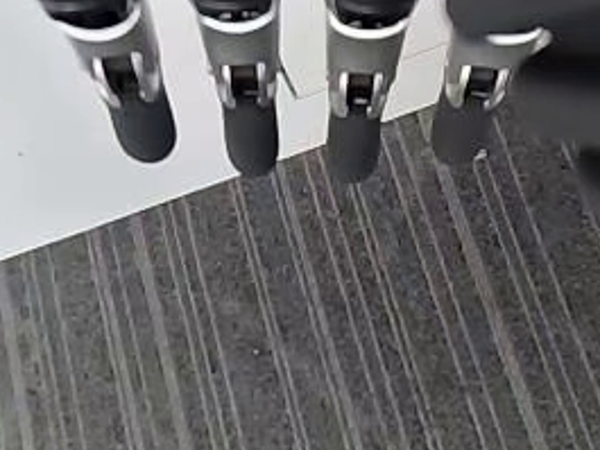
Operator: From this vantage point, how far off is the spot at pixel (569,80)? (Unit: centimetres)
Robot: 7 centimetres.
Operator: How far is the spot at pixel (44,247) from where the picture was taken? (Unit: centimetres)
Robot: 75 centimetres.
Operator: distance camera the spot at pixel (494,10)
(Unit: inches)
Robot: 3 inches.
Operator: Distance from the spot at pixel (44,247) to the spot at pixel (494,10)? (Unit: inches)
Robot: 29 inches.
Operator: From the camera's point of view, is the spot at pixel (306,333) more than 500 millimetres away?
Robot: Yes.
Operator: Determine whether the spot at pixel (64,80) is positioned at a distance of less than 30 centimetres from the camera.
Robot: No.
